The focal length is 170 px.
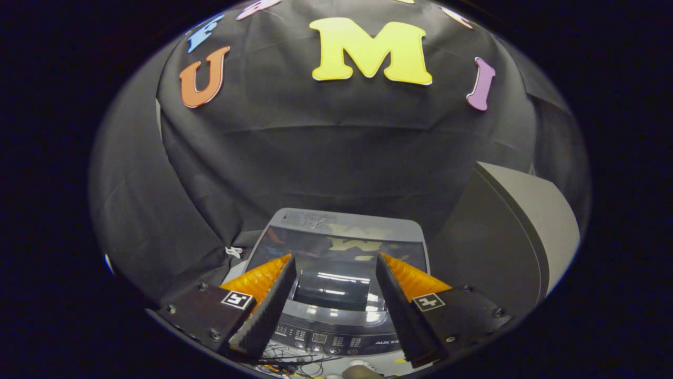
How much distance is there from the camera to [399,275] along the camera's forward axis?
0.378 feet

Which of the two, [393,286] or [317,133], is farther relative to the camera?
[317,133]

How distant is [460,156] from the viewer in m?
0.531

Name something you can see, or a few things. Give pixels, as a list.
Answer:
- washing machine (336, 273)
- grey box (518, 227)

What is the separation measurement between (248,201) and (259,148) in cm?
35.2

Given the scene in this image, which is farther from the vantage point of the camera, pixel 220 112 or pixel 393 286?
pixel 220 112

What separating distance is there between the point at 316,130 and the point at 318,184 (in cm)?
25.0

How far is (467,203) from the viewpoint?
0.784 feet

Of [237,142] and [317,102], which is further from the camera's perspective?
[237,142]

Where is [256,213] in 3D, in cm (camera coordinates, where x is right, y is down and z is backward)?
(-45.1, 13.6, -82.0)

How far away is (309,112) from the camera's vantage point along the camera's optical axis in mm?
471

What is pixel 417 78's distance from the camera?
1.165ft

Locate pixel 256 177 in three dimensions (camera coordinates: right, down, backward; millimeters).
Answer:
(-362, -69, -657)

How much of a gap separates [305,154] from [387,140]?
11.36 inches

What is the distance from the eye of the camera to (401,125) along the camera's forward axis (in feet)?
1.579

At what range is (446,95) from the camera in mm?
383

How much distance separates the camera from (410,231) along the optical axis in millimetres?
326

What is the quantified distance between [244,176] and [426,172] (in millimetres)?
760
